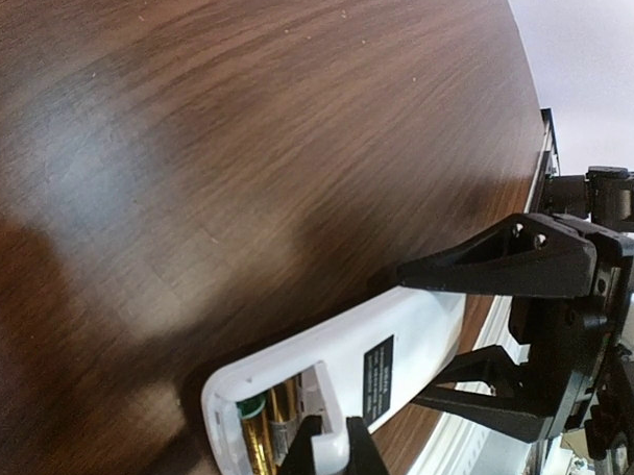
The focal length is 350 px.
Q1. Is the camera closer to the batteries at (263, 442) than to the point at (520, 19)? Return a boolean.
A1. True

Q2. What's the camera depth reading for the point at (400, 336)? Reply in plain English.
A2. About 0.121 m from the camera.

Q3. Tell me how far into the scene the point at (434, 114) sits, measured from the camera. Reply in plain English.
A3. That's 0.194 m.

Q4. Along the viewing direction, how far away is the point at (320, 309)? Reply in plain English.
A4. Close to 0.130 m.

Q5. What's the depth of the point at (265, 124) in this frame? Reply in plain English.
A5. 0.112 m from the camera.

Q6. The point at (598, 121) — depth? Reply in plain English.
A6. I'd estimate 0.481 m.

Q7. Give me the depth of the point at (94, 8). Reply in plain English.
A7. It's about 0.070 m away.

Q8. how far away is the point at (94, 8) from the batteries at (263, 442)
Reply in plain English.
A8. It comes to 0.132 m.

